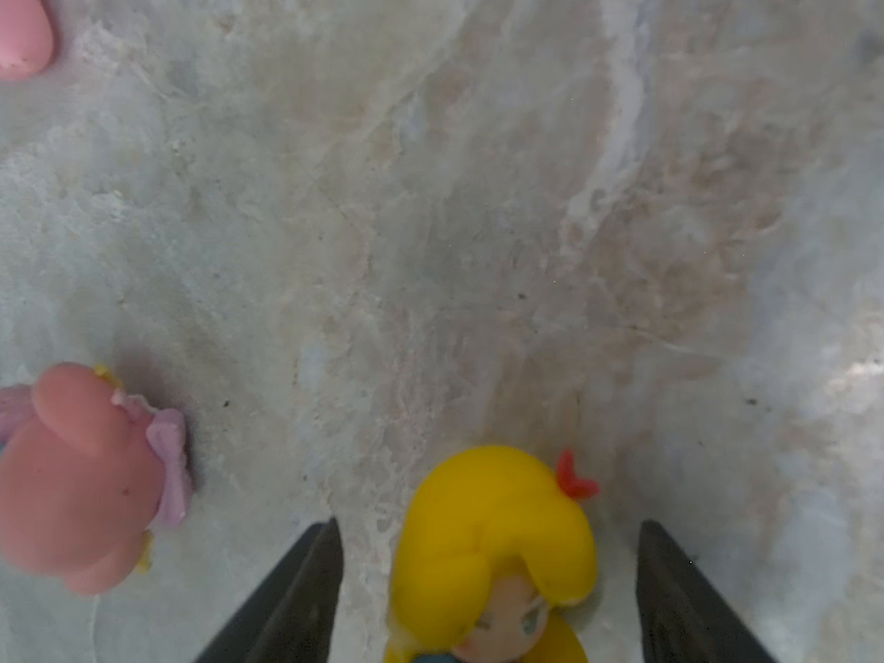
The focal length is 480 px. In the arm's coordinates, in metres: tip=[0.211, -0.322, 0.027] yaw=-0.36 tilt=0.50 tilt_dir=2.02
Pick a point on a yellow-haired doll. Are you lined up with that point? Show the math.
Yellow-haired doll: pixel (498, 552)
Where the gripper would land: (486, 541)
Gap right in the picture ≈ 0.009 m
Gap up in the picture ≈ 0.011 m, ignoring height (the point only appears below the landing spot because of the viewpoint)
Picture right, in the arm's axes = (cos(yaw), sin(yaw)) = (cos(-0.36), sin(-0.36)) = (0.936, -0.352)
Picture up, in the arm's axes = (-sin(yaw), cos(yaw)) = (0.352, 0.936)
Move = gap right · picture right + gap up · picture up = 0.009 · (0.936, -0.352) + 0.011 · (0.352, 0.936) = (0.012, 0.007) m
New position = tip + move = (0.211, -0.322) + (0.012, 0.007) = (0.223, -0.315) m
Distance to move = √(0.012² + 0.007²) = 0.014 m
Lined up (within 0.02 m)? 0.014 < 0.02, so yes
